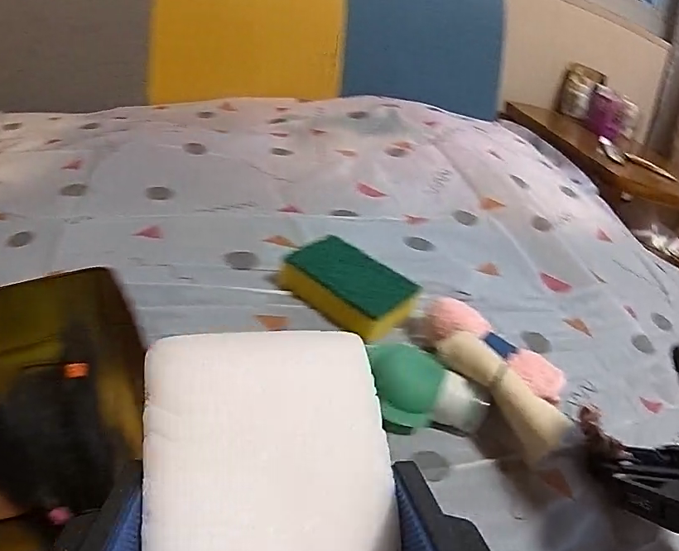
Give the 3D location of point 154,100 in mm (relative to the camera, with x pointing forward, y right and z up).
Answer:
(935, -358, 361)

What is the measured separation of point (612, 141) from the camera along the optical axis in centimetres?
119.3

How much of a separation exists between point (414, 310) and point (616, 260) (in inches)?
14.20

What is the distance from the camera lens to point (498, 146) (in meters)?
0.770

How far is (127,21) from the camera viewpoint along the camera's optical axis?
33.97 inches

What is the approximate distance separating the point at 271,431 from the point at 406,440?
0.789 ft

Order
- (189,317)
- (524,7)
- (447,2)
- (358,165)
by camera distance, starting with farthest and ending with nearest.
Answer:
(524,7) → (447,2) → (358,165) → (189,317)

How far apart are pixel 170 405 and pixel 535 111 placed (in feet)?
4.857

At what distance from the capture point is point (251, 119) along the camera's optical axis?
87.6 centimetres

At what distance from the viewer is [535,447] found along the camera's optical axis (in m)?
0.298

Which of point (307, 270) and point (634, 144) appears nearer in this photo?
point (307, 270)

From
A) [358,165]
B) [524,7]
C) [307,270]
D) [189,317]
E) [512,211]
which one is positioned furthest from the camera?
[524,7]

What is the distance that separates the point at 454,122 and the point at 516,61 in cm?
74.2

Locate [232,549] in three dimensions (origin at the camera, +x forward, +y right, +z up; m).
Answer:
(0.087, -0.020, -0.053)

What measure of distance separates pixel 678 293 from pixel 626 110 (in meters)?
0.959

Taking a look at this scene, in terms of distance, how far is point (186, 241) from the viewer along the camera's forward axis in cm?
47.4

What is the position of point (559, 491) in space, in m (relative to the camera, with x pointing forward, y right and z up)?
(0.308, 0.158, -0.143)

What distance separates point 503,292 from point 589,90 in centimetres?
119.5

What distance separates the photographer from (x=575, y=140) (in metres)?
1.148

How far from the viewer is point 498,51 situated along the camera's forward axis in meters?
1.050

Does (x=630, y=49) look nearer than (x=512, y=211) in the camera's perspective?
No

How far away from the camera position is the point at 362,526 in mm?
95

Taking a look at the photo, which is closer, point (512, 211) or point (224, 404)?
point (224, 404)
